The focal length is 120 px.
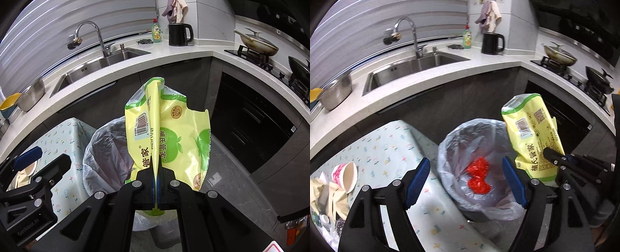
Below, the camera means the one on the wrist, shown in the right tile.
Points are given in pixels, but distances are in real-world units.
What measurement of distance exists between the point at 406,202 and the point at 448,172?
0.18 metres

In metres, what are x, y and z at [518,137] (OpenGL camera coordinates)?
(0.091, -0.019, -0.192)

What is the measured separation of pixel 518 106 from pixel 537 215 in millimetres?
196

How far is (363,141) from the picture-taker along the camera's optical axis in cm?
27.9

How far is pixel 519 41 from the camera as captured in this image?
74.7cm

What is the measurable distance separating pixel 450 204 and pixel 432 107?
1.369 ft

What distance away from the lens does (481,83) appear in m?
0.62

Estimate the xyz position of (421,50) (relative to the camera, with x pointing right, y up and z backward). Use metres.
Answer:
(-0.309, 0.538, -0.687)

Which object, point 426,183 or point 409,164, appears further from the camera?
point 409,164

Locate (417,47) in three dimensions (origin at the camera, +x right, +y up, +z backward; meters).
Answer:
(-0.329, 0.539, -0.644)

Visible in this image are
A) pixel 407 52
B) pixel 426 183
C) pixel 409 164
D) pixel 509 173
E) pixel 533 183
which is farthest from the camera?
pixel 407 52

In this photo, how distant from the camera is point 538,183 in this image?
68 millimetres

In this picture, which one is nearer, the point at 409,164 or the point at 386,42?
the point at 409,164

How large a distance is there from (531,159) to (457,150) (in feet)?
0.71

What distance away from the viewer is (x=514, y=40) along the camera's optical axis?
2.327 ft

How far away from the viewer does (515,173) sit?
0.279 ft

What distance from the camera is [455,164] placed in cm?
36.9

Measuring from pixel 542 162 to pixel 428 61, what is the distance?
2.927ft

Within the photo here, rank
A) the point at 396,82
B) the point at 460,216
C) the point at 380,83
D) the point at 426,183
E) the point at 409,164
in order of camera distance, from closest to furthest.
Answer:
the point at 460,216 < the point at 426,183 < the point at 409,164 < the point at 396,82 < the point at 380,83

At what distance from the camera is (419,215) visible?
16.7 centimetres

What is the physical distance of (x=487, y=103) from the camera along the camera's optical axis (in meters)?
0.77

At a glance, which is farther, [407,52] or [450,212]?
[407,52]

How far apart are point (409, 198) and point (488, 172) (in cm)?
37.1
